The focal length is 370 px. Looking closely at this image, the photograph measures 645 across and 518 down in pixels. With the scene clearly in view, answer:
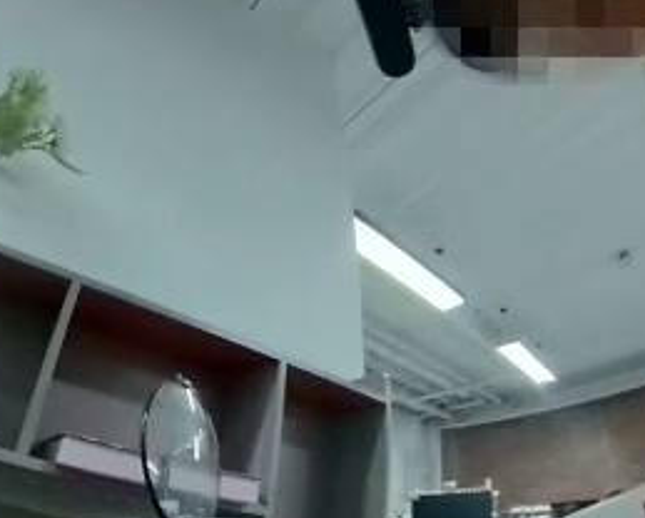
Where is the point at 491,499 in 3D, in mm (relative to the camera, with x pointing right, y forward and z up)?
(1182, 2196, -1419)

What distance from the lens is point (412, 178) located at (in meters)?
2.391

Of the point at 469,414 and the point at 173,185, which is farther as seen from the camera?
the point at 469,414

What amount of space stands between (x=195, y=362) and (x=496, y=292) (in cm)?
324.4

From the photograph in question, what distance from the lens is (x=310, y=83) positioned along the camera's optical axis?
1.476 m

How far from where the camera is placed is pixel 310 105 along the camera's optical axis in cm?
136.2

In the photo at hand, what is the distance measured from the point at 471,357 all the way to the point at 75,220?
14.327 feet

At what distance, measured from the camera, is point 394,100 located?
6.533 feet

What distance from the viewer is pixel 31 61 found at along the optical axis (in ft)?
2.024

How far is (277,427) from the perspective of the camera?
47.4 cm

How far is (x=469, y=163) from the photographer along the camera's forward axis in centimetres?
230.6

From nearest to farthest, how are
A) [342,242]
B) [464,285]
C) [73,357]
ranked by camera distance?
[73,357] → [342,242] → [464,285]

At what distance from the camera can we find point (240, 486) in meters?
0.374

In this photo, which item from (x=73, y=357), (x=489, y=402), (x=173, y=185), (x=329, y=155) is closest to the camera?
(x=73, y=357)

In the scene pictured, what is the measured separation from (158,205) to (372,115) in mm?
1632

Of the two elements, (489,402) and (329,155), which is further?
(489,402)

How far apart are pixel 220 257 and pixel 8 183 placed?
0.414 m

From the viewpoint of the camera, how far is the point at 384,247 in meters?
2.188

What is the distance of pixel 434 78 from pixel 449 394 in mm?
4000

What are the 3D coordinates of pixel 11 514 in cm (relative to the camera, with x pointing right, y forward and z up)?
(-35.0, 27.4, -30.9)

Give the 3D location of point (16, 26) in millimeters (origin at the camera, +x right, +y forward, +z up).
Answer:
(-639, 635, 600)

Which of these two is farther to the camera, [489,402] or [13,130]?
[489,402]

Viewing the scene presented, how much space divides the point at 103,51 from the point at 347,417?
1004 mm
